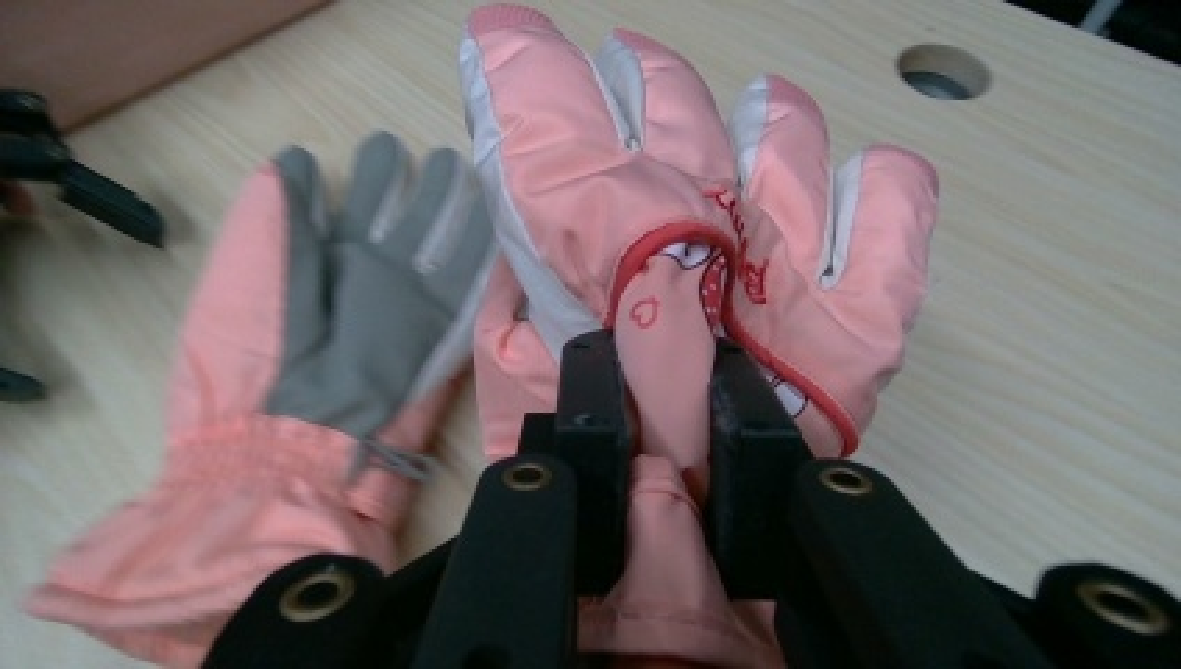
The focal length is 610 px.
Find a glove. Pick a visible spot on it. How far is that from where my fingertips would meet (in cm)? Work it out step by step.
Where the fingertips would meet: pixel (637, 369), depth ≈ 11.2 cm
Glove: pixel (327, 338), depth ≈ 21.4 cm
Forward = object depth - fingertip depth = 21.4 - 11.2 = 10.2 cm
Right of the fingertips ≈ -10.2 cm
Down from the fingertips ≈ -0.5 cm
Total distance = √(forward² + right² + down²) = √(10.2² + (-10.2)² + (-0.5)²) = 14.4 cm
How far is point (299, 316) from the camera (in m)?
0.213
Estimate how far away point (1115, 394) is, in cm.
22.9
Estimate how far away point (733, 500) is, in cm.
7.6
